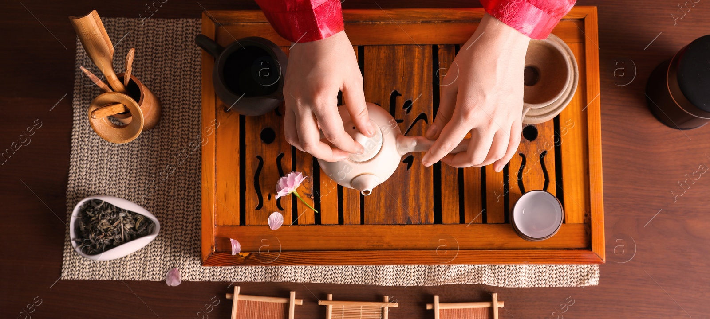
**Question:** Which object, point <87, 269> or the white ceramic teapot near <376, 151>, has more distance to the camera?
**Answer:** Point <87, 269>.

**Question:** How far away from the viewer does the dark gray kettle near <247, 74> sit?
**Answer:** About 48.7 centimeters.

